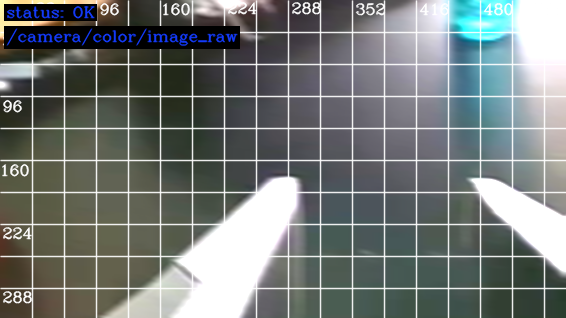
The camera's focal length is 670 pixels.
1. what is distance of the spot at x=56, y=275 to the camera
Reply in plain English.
The spot at x=56, y=275 has a depth from the camera of 41 centimetres.
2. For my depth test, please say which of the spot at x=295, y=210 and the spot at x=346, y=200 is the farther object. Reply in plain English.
As for the spot at x=295, y=210 and the spot at x=346, y=200, the farther away is the spot at x=346, y=200.
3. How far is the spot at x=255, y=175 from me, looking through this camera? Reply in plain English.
The camera sees the spot at x=255, y=175 at a depth of 45 centimetres.
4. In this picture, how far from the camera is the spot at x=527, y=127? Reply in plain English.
The distance between the camera and the spot at x=527, y=127 comes out to 45 centimetres.
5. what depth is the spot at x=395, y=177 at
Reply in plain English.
In this image, the depth of the spot at x=395, y=177 is roughly 43 centimetres.
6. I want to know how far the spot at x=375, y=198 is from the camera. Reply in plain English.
The photo places the spot at x=375, y=198 at a depth of 42 centimetres.
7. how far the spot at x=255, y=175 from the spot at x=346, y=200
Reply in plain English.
The distance from the spot at x=255, y=175 to the spot at x=346, y=200 is 6 centimetres.
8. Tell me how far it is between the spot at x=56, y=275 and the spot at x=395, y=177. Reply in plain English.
A straight line from the spot at x=56, y=275 to the spot at x=395, y=177 would be 21 centimetres long.
